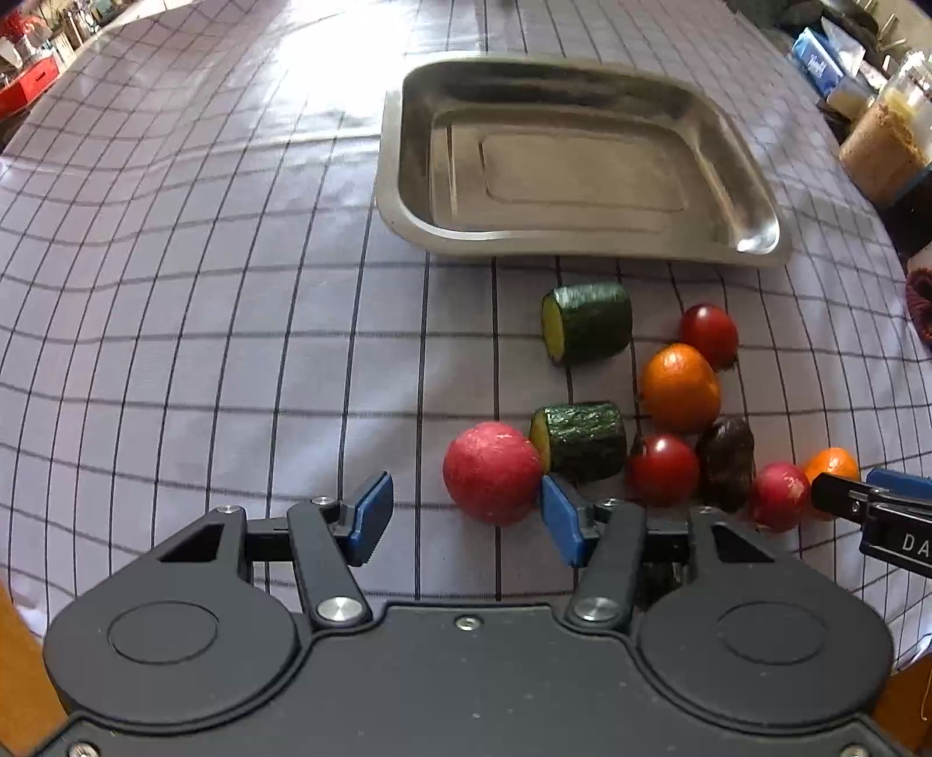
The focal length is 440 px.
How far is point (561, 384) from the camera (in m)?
0.21
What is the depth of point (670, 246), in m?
0.20
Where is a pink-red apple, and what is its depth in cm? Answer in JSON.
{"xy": [493, 472], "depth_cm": 15.3}
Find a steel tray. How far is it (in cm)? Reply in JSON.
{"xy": [407, 227], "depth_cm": 19.5}
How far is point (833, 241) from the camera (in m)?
0.26
